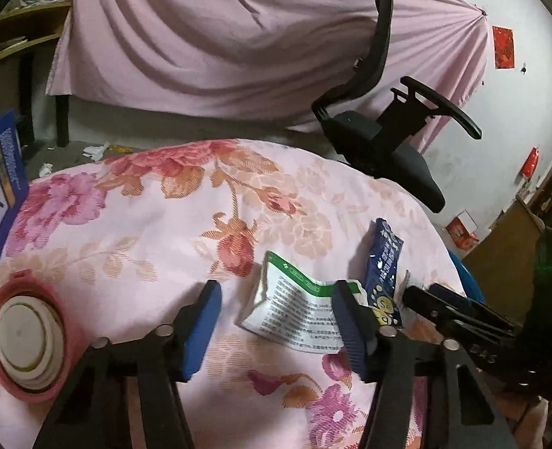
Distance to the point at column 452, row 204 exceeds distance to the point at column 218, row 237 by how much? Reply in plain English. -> By about 152.0 cm.
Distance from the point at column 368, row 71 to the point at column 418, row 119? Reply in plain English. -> Best guess: 17.2 cm.
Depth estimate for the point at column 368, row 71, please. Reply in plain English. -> Roughly 45.3 cm from the viewpoint.
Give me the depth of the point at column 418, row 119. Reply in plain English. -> The depth is 41.8 cm.
